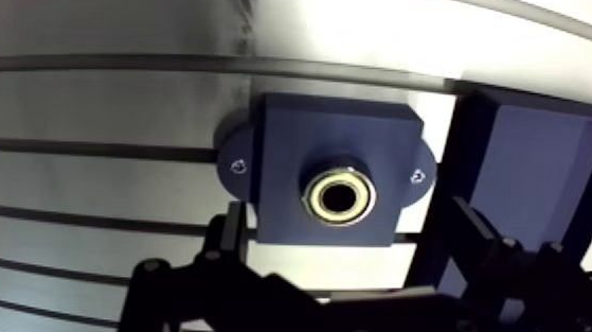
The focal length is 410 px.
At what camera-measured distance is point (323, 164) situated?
189 mm

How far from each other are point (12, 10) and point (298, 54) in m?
0.152

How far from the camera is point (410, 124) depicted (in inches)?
7.31

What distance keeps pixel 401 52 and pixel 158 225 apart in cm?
17.0

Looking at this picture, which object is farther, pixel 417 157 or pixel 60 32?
pixel 417 157

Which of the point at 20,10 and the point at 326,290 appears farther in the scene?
the point at 326,290

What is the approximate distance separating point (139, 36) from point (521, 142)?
219mm

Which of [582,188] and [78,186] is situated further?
[582,188]

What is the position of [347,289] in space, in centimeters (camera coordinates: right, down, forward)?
(3.6, 8.3, 26.7)

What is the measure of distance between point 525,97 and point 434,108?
0.180 feet

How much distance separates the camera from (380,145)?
189 mm

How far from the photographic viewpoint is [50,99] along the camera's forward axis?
18.7 cm

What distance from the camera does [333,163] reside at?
187 millimetres

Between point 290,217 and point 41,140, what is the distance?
151mm

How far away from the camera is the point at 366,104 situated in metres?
0.196

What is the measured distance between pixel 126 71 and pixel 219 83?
0.156 ft

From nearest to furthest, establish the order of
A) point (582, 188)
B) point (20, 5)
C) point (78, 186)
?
point (20, 5) < point (78, 186) < point (582, 188)

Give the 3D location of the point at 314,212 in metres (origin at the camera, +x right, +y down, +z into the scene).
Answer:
(0.009, 0.022, 0.195)

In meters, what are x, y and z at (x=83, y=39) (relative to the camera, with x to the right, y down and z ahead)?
(-0.104, -0.063, 0.174)

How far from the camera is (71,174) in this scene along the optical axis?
0.689ft

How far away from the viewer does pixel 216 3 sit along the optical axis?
0.571 ft

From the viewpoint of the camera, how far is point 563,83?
8.11 inches

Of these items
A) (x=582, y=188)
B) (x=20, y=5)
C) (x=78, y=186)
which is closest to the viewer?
(x=20, y=5)
